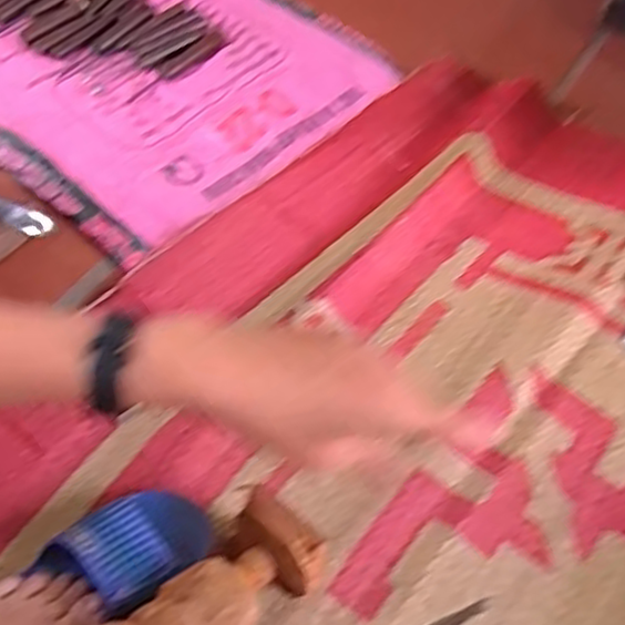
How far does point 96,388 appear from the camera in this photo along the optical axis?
356 millimetres

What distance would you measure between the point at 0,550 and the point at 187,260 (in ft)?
1.100

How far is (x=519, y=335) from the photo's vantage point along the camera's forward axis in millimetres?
824

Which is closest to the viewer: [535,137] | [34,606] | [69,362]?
[69,362]

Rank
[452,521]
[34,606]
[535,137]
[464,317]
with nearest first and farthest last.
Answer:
[34,606] → [452,521] → [464,317] → [535,137]

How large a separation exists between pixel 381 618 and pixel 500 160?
53.8 centimetres

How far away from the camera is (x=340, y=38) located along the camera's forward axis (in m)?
1.040

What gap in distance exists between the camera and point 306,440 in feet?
1.262

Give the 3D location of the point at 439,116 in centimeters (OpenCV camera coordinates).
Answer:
(15.1, -24.0, 96.3)

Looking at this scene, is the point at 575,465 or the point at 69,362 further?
the point at 575,465

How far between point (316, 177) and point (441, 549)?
1.376ft

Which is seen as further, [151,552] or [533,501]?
[533,501]

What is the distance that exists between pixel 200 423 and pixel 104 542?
0.464 ft

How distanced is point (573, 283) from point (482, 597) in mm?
350

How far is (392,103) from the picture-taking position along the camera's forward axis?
3.202ft

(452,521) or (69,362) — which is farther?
(452,521)

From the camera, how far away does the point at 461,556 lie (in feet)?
2.303

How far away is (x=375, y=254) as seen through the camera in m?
0.827

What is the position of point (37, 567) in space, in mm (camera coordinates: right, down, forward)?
(-224, 206, 618)

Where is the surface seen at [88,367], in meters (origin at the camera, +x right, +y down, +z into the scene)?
(-0.105, 0.025, 0.352)

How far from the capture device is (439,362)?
2.611ft

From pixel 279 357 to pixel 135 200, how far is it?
20.72 inches

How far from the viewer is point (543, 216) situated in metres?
0.916
